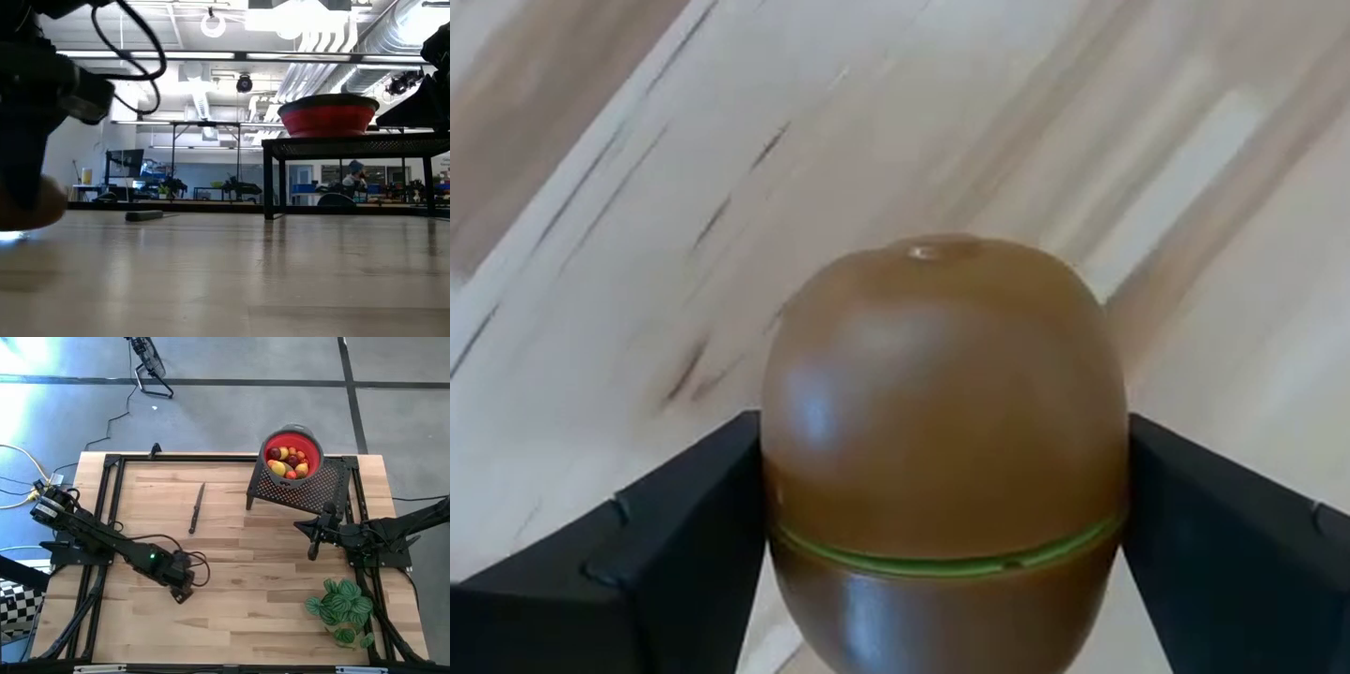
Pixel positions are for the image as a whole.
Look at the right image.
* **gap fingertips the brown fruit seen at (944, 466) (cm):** 3.2
